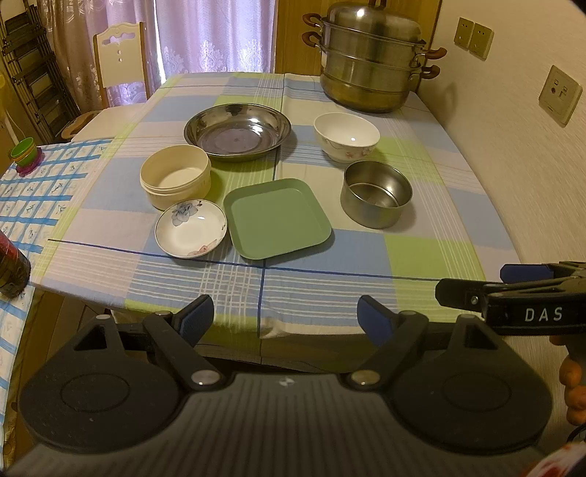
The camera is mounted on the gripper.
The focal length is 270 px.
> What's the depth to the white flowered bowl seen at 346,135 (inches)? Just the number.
20.2
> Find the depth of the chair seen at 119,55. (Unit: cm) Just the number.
112.7
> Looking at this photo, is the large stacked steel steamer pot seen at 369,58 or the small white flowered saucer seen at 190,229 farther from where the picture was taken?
large stacked steel steamer pot
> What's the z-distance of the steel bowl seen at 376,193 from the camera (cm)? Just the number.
45.0
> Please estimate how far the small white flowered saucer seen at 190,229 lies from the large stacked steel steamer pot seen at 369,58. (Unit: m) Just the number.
0.544
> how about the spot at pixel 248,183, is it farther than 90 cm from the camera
No.
